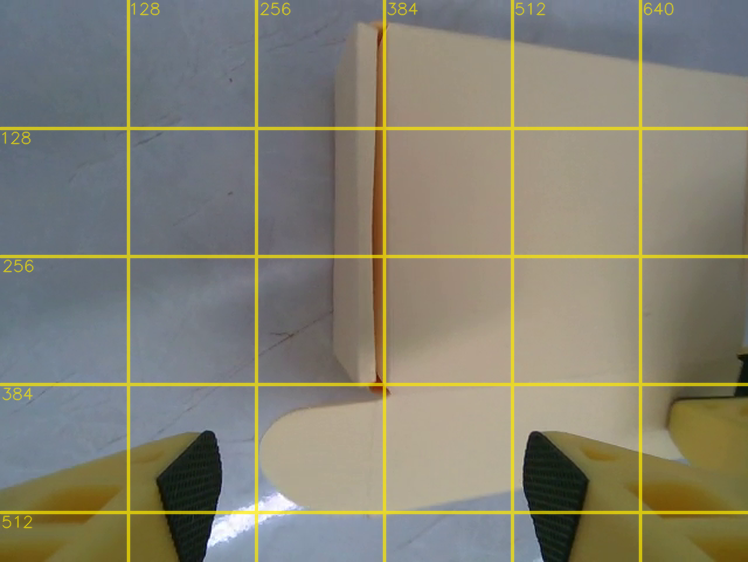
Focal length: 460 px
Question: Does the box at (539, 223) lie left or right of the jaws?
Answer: right

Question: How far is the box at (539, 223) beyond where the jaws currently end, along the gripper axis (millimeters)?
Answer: 67 millimetres more.

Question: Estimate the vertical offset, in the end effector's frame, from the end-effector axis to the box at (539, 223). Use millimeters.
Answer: Roughly 27 millimetres up.

